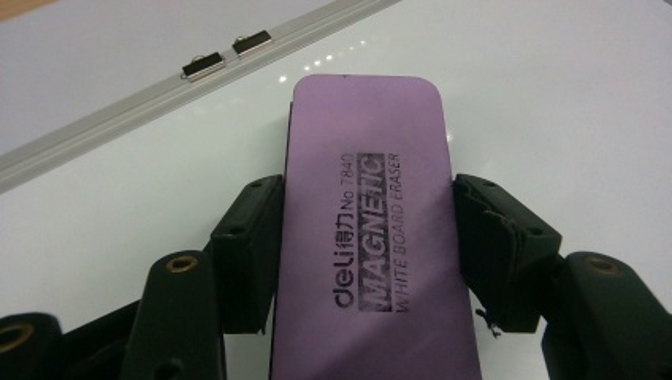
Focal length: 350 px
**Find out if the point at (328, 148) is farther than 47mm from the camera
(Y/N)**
Y

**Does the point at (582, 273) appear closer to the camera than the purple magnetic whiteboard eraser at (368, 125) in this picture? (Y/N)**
Y

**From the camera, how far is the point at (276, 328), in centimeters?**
7.7cm

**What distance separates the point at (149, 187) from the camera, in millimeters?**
139mm

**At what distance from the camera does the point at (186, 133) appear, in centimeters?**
14.9cm

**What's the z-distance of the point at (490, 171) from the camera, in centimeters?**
13.7cm

